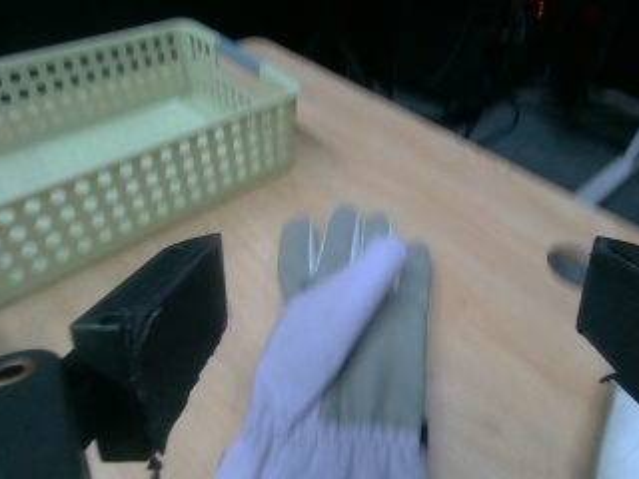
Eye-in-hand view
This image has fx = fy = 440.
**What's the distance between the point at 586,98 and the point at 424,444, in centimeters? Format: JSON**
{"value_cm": 188}

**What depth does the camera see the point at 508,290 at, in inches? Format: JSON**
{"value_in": 13}

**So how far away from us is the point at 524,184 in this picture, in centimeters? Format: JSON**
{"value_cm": 42}

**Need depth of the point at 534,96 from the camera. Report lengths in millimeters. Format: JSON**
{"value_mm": 1807}

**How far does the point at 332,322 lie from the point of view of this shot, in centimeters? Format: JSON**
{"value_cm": 25}

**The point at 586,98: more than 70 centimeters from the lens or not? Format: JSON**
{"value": true}

